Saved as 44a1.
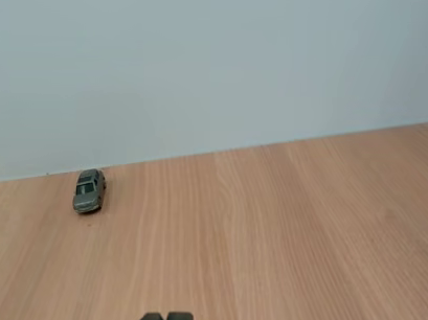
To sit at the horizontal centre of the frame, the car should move right.
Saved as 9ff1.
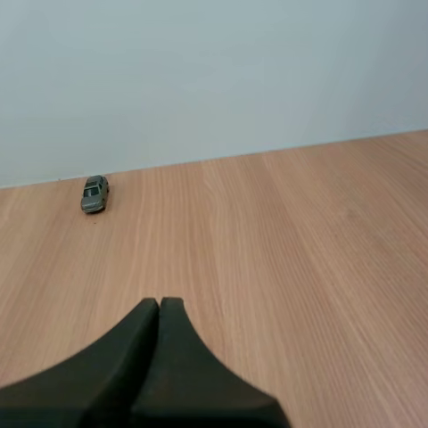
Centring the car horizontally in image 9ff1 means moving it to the right.
